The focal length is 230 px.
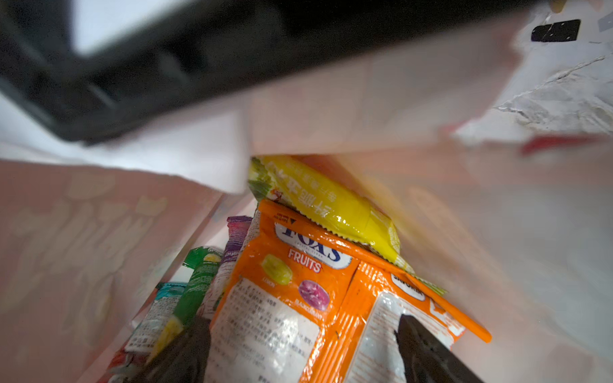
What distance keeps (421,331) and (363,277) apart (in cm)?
4.0

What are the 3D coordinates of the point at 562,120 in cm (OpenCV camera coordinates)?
(29.8, -7.7, 27.1)

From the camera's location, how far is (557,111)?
0.278 metres

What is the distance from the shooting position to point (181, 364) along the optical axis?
7.1cm

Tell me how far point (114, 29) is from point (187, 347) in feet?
0.281

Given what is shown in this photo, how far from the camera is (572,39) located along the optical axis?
262 millimetres

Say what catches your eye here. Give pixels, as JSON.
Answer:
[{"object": "yellow packet", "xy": [321, 200]}]

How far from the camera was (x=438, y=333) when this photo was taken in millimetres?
119

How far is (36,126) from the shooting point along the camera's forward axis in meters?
0.048

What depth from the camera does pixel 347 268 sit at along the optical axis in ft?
0.381

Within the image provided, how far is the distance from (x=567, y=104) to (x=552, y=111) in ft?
0.055

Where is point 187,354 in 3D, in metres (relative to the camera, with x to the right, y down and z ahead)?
(-0.041, 0.053, 0.075)

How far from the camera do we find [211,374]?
0.296 feet

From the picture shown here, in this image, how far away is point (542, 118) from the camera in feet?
0.921

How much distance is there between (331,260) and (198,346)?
0.218 feet
